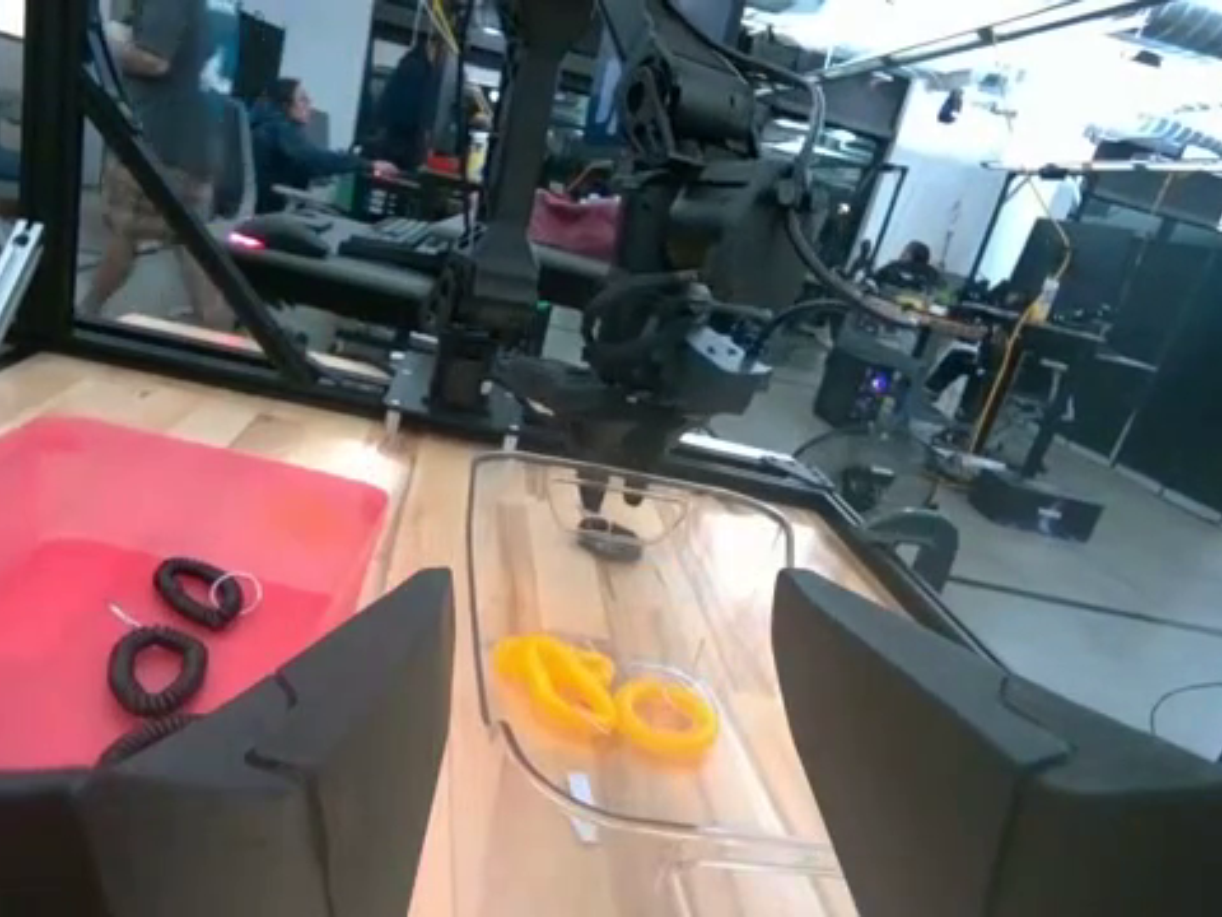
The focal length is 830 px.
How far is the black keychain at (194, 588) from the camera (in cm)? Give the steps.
Real size ≈ 4.9 cm
Endpoints: (157, 570), (241, 612)
Size in the image = sqrt((241 - 157)^2 + (612 - 570)^2) = 94 px
Distance from the camera = focal length * real size / size in the image = 830 * 4.9 / 94 = 43.3 cm
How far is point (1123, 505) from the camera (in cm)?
468.0
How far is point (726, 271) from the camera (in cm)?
43.4
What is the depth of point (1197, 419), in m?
4.47
